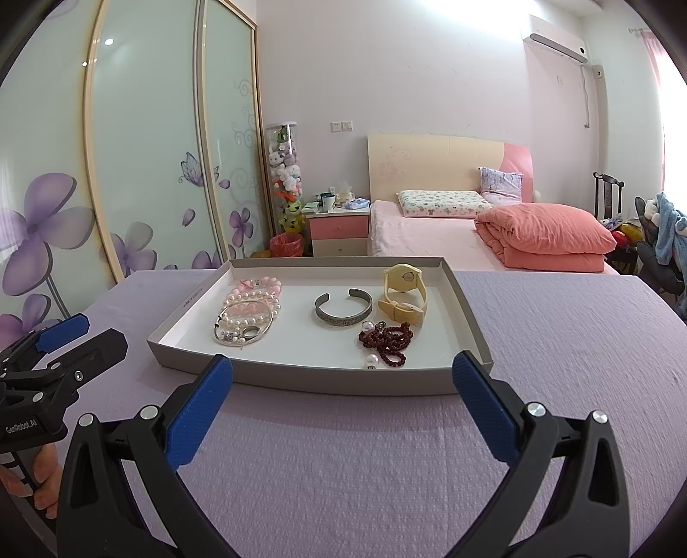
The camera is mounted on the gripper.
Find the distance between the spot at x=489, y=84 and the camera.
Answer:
About 156.4 cm.
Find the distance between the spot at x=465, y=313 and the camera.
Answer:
About 25.0 cm.
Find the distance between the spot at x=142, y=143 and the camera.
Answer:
About 79.1 cm.
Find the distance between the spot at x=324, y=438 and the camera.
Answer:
About 16.8 cm.
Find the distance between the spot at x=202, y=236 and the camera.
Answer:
About 132.9 cm.
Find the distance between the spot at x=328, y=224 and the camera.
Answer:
About 193.7 cm.
